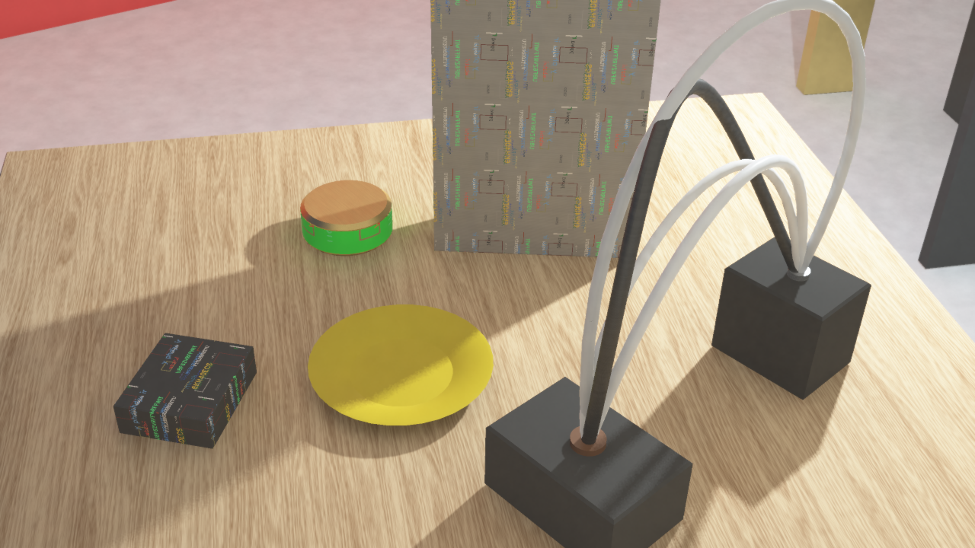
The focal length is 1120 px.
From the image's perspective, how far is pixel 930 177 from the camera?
8.644 ft

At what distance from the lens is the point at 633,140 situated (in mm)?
961

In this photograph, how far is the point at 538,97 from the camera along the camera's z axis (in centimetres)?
94.1

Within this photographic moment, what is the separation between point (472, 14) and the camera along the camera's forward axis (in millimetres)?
900

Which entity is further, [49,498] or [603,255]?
[49,498]

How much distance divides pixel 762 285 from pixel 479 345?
22.9cm

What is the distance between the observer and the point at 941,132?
281.3cm

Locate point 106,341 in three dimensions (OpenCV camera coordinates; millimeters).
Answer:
(-316, 56, 927)

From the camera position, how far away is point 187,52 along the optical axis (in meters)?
3.120

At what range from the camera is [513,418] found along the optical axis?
2.544 feet

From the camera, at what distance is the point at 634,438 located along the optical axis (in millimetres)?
762

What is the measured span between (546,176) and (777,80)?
7.292 ft

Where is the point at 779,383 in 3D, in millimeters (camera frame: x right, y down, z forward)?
(233, 87, 891)

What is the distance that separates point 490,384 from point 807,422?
0.247 metres

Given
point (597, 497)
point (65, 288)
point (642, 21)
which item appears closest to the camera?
point (597, 497)

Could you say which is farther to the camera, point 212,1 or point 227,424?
point 212,1

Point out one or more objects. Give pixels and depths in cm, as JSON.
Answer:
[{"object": "can", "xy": [346, 218], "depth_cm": 101.9}]

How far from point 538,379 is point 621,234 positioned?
190mm
